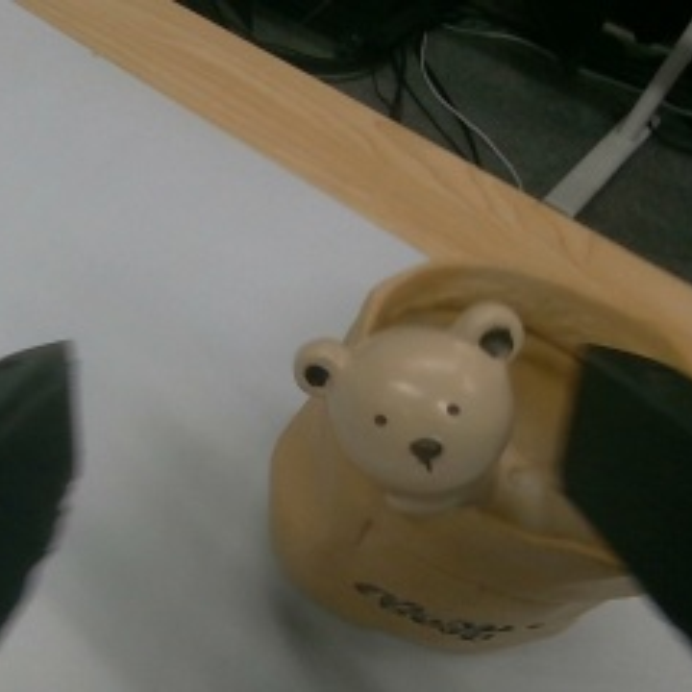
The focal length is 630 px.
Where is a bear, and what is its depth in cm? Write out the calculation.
Location: (410, 387)
Endpoints: (404, 326), (446, 508)
Apparent size = √((446 - 404)² + (508 - 326)²) = 187 px
True size ≈ 2.6 cm
Depth = focal length × true size / apparent size = 630 × 2.6 / 187 = 8.8 cm
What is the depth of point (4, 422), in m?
0.072
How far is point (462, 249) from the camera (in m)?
0.286
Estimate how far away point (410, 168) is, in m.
0.317
